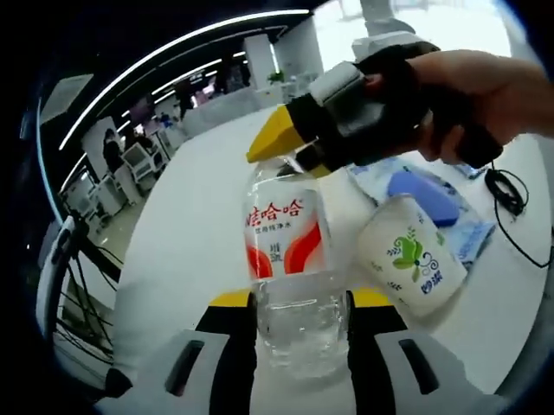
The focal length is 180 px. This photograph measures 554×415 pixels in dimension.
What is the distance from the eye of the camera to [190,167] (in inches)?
18.45

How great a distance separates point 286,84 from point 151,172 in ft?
8.674

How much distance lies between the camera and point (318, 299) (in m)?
0.087

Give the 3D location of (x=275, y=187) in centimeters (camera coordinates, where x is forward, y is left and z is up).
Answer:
(10.2, 1.1, 1.5)

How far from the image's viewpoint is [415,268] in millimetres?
95

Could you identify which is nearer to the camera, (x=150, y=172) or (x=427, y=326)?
(x=427, y=326)

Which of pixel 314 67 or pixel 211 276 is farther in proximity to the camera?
pixel 314 67

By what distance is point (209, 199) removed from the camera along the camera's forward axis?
0.304 meters

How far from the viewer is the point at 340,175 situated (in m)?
0.271

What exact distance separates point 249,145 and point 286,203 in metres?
0.417

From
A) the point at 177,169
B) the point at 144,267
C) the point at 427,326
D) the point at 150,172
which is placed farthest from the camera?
the point at 150,172

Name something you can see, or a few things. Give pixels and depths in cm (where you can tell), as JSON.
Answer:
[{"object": "white paper cup", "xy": [411, 256], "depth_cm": 9.8}, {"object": "clear water bottle", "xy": [288, 259]}, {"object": "white table", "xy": [190, 241], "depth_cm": 23.3}, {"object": "black cable", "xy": [511, 194]}]

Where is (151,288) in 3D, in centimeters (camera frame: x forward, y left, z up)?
(18.0, 19.8, -10.4)

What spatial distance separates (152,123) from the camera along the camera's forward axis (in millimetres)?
2219

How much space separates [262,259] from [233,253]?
0.126 meters

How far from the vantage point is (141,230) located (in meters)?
0.290

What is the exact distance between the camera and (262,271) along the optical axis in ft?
0.296

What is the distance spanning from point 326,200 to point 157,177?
3.088 metres
